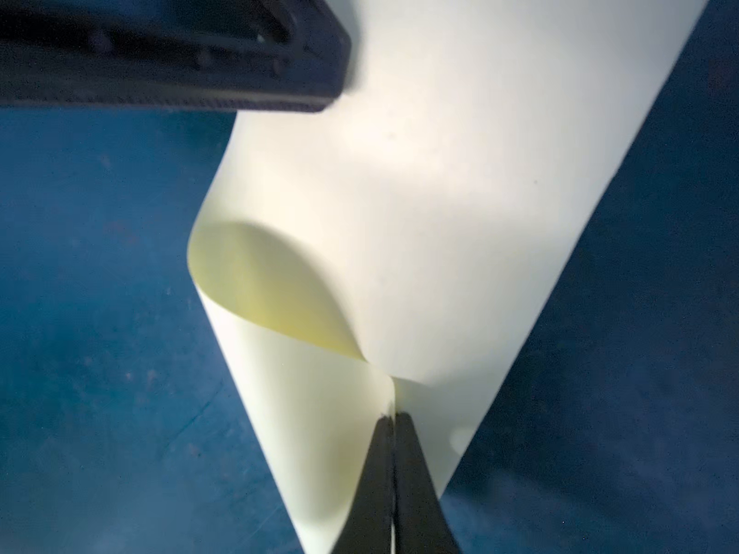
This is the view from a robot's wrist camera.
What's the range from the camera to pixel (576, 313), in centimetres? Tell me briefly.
The range from the camera to pixel (576, 313) is 7.9 cm.
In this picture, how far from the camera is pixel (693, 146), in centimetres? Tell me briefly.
Looking through the camera, pixel (693, 146) is about 6.4 cm away.
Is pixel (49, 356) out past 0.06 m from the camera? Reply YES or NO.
YES
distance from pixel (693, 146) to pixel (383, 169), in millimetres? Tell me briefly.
Pixel (383, 169) lies at a distance from pixel (693, 146) of about 71 mm.
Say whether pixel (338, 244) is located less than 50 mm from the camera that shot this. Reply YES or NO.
NO
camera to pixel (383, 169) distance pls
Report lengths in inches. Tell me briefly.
From the viewpoint of this photo, pixel (383, 169) is 3.1 in away.
